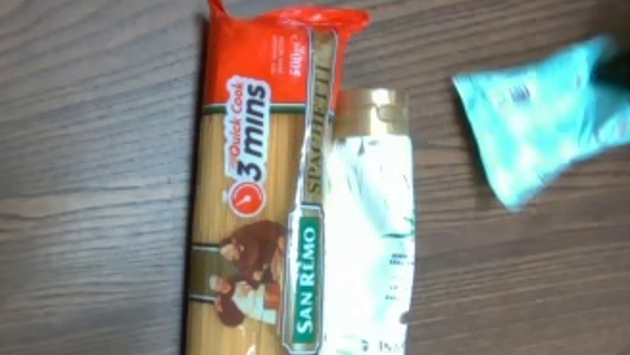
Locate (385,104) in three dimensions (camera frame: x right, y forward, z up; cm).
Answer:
(3.7, 36.1, 4.0)

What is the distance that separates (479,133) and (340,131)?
11.5cm

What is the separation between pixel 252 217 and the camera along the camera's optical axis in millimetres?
335

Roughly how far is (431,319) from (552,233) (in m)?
0.11

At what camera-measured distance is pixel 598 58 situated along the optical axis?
0.46 meters

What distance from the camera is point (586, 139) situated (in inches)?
17.63

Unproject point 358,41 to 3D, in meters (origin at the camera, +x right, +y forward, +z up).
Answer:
(0.025, 0.408, 0.085)

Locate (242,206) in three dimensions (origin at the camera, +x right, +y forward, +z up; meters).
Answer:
(-0.040, 0.336, -0.016)

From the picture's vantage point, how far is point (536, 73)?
44.3cm

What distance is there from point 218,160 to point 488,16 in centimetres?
22.0

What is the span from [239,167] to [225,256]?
4.8 centimetres

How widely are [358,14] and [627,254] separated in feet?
0.87

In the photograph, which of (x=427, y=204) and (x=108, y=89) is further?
(x=427, y=204)

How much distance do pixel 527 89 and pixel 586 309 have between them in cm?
16.0

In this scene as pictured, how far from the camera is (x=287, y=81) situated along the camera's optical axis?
0.34 meters

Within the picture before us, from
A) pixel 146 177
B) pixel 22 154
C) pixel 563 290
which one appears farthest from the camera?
pixel 563 290

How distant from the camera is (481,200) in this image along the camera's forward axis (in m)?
0.43

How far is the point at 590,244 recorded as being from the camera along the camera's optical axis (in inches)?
18.15

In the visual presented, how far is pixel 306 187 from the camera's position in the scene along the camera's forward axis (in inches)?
13.36

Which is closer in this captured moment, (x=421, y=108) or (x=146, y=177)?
(x=146, y=177)

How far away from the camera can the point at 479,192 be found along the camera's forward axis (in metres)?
0.43

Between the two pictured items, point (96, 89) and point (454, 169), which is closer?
point (96, 89)

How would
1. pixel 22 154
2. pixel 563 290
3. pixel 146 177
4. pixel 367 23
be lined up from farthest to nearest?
pixel 563 290
pixel 367 23
pixel 146 177
pixel 22 154
